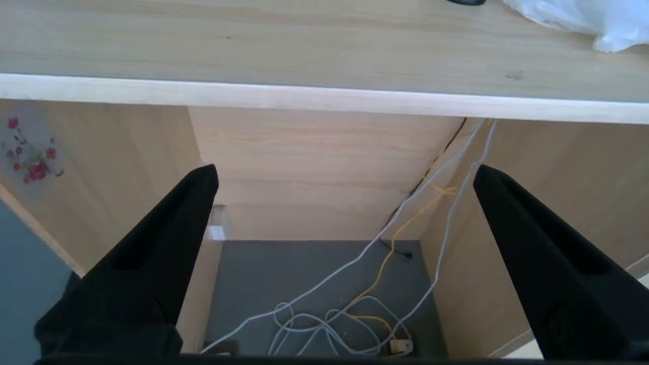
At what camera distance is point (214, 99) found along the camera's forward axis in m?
0.255

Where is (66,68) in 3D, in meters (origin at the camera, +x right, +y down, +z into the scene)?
(-0.184, -0.089, 0.243)

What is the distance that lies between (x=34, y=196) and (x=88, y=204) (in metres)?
0.081

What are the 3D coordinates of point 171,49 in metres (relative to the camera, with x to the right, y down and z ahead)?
(-0.113, -0.109, 0.255)

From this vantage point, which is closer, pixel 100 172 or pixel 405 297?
pixel 100 172

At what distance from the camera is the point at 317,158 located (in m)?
0.937

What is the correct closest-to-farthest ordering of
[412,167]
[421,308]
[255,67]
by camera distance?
[255,67] < [412,167] < [421,308]

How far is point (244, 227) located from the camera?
1.167m

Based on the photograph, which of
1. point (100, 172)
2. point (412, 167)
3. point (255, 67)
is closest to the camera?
point (255, 67)

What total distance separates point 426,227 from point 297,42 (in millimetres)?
1027

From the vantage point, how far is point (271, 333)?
3.373 feet

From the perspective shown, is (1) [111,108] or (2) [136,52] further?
(1) [111,108]

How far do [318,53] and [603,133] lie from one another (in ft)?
1.766

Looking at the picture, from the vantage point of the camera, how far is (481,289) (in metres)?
0.867

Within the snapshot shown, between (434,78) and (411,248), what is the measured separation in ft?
3.423

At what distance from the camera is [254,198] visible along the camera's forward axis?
41.37 inches

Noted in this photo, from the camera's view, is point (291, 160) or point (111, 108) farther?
point (291, 160)

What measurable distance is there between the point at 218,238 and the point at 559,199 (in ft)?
2.980

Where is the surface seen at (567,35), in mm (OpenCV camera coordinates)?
(234, -146, 308)

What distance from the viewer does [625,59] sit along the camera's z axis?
0.950ft

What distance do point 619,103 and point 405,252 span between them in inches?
39.56

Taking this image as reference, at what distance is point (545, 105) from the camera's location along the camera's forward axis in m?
0.255

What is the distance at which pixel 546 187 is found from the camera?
65.1 centimetres
